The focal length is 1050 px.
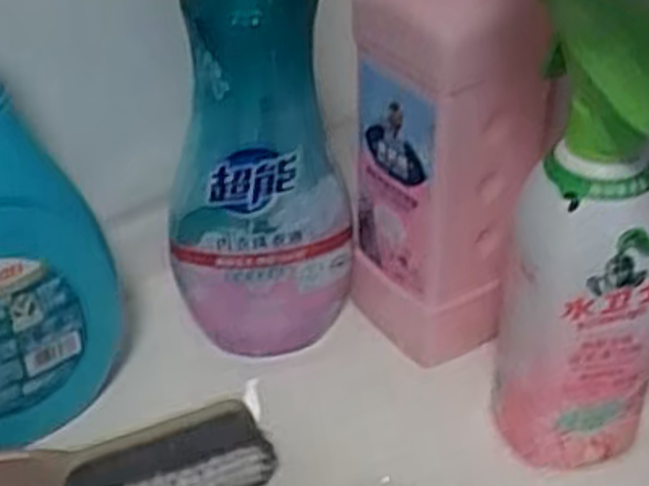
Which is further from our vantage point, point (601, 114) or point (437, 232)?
point (437, 232)

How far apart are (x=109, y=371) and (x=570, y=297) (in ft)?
0.805

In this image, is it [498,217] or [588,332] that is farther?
[498,217]

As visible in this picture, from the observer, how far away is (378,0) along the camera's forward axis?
50.4cm

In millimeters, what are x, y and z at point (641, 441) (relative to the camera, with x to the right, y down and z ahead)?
(159, 100, 544)

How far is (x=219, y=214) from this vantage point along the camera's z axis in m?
0.554

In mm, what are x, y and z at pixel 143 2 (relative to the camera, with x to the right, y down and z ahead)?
(-146, -195, 834)

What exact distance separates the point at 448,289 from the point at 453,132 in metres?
0.100

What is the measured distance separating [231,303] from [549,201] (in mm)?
198

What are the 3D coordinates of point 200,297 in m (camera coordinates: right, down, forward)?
(-0.070, 0.031, 0.589)

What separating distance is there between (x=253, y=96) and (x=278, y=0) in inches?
2.26

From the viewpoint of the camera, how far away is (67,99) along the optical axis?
908mm

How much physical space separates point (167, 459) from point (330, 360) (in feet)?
0.480

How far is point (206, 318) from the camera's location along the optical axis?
59.9cm

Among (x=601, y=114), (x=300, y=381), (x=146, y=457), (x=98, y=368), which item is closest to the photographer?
(x=601, y=114)

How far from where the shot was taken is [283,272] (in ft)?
1.888

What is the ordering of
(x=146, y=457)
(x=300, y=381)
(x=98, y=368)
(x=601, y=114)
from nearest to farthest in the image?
(x=601, y=114) < (x=146, y=457) < (x=98, y=368) < (x=300, y=381)

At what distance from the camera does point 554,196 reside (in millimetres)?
470

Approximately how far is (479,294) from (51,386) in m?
0.236

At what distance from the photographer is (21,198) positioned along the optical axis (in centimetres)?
48.1

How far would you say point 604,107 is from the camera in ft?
1.479

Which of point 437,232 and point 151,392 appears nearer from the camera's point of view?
point 437,232

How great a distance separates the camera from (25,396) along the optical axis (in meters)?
0.526
